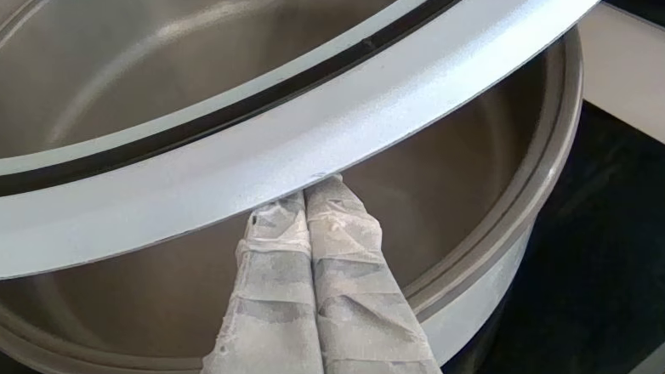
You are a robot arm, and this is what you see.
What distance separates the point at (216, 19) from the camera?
40.0 centimeters.
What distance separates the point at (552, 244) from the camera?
32.1 centimeters.
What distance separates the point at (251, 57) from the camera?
38.0 centimeters.
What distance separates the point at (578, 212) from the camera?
33.2 centimeters.
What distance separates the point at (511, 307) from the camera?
30.2 centimeters.
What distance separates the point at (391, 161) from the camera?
33.4 centimeters.
